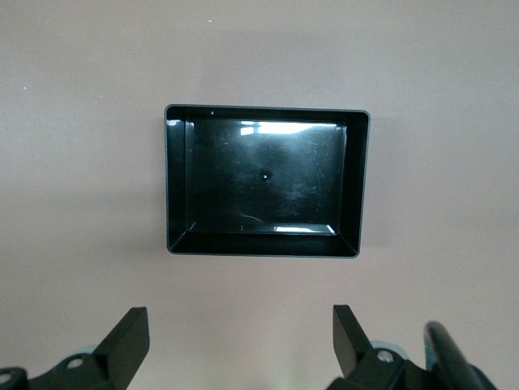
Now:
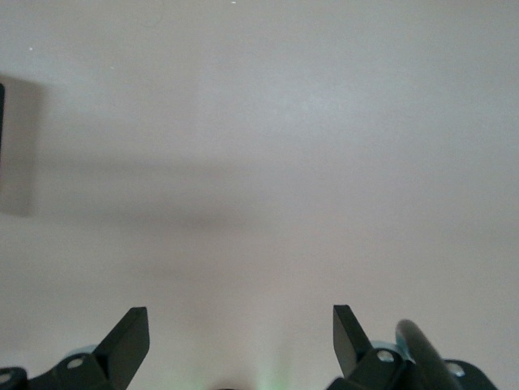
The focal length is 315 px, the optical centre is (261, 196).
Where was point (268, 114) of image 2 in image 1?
[255, 124]
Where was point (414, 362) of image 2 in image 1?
on the gripper
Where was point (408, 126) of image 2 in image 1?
[396, 120]
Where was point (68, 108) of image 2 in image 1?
[64, 140]
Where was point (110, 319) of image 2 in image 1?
hidden
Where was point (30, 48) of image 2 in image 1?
[24, 87]
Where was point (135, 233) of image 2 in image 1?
[138, 254]
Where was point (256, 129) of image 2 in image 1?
[245, 140]
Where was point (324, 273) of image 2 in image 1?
[330, 277]
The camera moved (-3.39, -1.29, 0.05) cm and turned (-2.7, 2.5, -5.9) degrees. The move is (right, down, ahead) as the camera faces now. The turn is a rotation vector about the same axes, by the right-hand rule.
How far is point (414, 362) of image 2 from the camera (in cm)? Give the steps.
Same point in image 1: it moves with the camera, so can't triangulate
Estimated depth ≈ 10.7 cm
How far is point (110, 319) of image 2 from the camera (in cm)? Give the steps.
Same point in image 1: hidden, so can't triangulate
Estimated depth ≈ 65.2 cm
